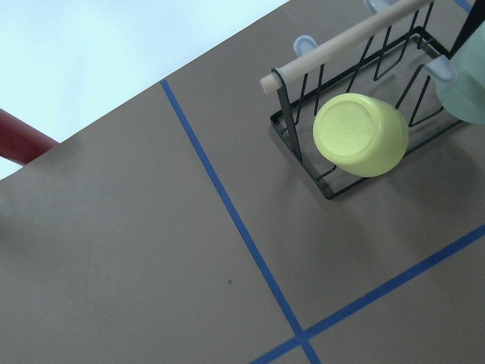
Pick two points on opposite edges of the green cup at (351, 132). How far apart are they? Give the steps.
Physical size ~ 8.5 cm
Edge pixels: (315, 120), (405, 150)
Size in the image = sqrt((405 - 315)**2 + (150 - 120)**2) = 95 px
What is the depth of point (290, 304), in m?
0.404
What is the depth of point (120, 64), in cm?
69.6
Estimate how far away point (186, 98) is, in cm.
51.9
